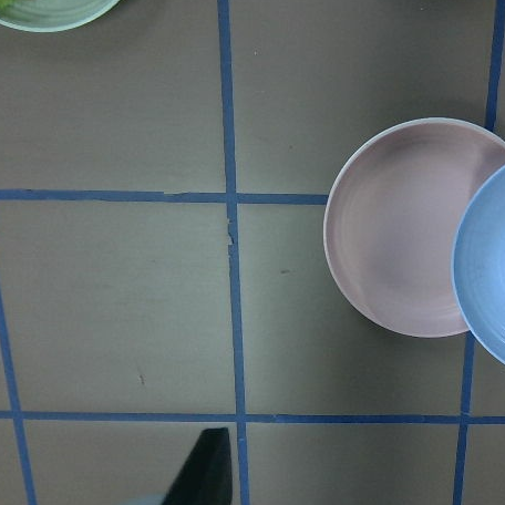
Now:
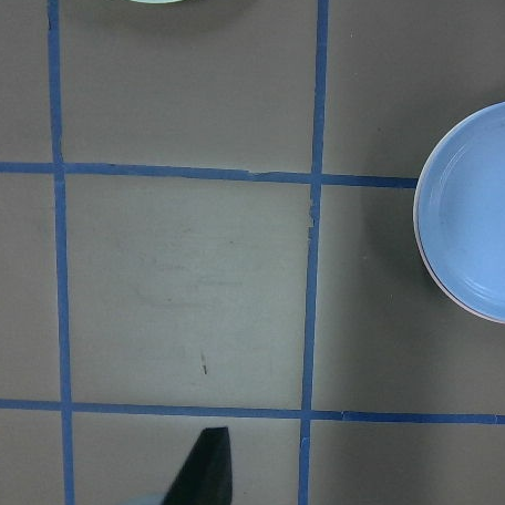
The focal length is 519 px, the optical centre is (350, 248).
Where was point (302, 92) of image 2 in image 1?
[210, 113]
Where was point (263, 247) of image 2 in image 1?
[185, 265]
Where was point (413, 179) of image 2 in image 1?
[326, 196]
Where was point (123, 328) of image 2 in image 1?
[60, 343]
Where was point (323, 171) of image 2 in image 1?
[238, 190]
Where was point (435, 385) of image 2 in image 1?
[363, 389]
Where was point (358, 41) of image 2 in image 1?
[261, 59]
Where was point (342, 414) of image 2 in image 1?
[275, 417]
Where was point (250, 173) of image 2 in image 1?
[166, 194]
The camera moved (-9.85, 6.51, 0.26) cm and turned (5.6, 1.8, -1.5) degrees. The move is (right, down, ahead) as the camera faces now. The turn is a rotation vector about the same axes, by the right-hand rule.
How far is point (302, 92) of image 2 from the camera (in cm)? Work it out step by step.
Match in image 1: (210, 113)
Lens distortion: small
With the camera's turn undone = (210, 113) rotated by (-5.6, -1.8, 1.5) degrees = (198, 161)
Shift in x = 198 - 302 = -104 px
Pixels from centre = 198 - 350 = -152 px
Depth = (focal length * move right - pixels from centre * move ahead) / shift = (519 * (-9.85) - (-152) * 0.26) / (-104) = (-5112.15 - (-39.52)) / (-104) = -5072.63 / (-104) = 48.8 cm
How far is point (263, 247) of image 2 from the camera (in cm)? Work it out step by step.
Match in image 1: (185, 265)
Lens distortion: small
With the camera's turn undone = (185, 265) rotated by (-5.6, -1.8, 1.5) degrees = (164, 312)
Shift in x = 164 - 263 = -99 px
Pixels from centre = 164 - 350 = -186 px
Depth = (focal length * move right - pixels from centre * move ahead) / shift = (519 * (-9.85) - (-186) * 0.26) / (-99) = (-5112.15 - (-48.36)) / (-99) = -5063.79 / (-99) = 51.1 cm
